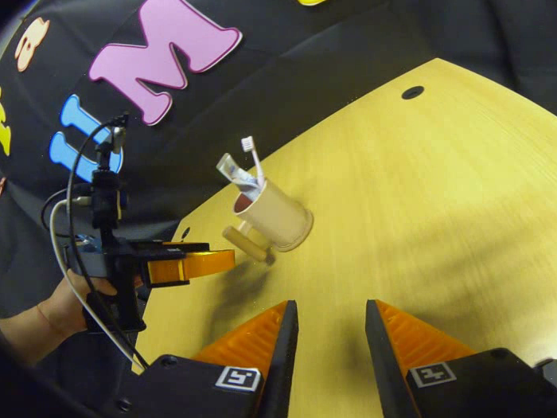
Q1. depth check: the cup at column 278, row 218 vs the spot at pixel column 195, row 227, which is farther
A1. The spot at pixel column 195, row 227.

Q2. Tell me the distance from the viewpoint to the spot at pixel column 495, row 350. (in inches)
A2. Roughly 2.3 inches.

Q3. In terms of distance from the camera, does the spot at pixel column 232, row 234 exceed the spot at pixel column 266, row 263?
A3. No.

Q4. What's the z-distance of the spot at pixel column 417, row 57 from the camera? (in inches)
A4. Roughly 17.9 inches.

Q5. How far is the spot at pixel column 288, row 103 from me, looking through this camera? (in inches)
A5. Roughly 23.6 inches.

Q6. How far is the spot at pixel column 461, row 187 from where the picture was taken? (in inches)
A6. Roughly 9.1 inches.

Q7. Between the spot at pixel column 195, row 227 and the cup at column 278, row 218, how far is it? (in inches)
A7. Roughly 21.1 inches.

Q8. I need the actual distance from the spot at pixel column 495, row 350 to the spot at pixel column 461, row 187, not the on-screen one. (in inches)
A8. Roughly 9.0 inches.

